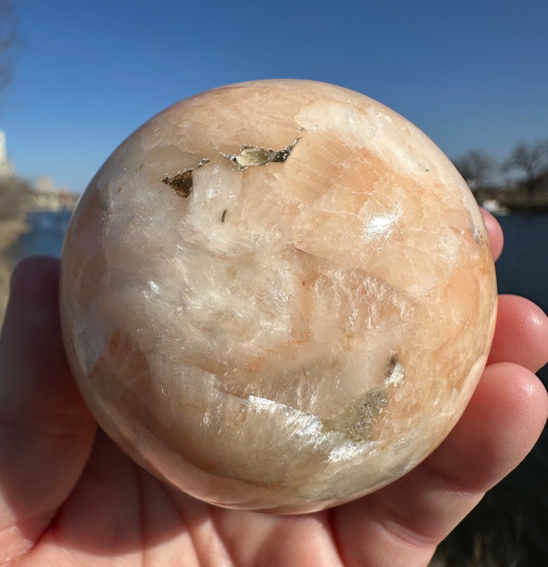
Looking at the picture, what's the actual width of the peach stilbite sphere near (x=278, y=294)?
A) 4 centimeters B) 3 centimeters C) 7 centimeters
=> C
